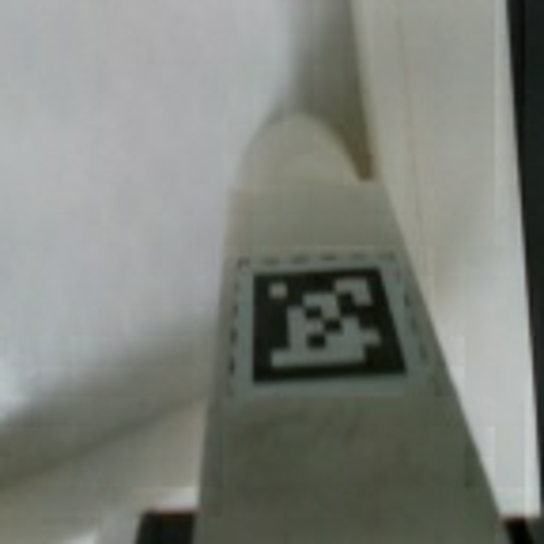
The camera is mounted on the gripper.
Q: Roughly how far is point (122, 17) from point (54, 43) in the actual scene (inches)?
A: 0.6
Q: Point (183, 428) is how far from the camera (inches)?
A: 6.0
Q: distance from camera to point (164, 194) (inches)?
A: 5.7
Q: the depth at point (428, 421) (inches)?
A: 2.7
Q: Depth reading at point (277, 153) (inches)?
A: 5.3
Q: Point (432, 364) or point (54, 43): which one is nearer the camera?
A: point (432, 364)
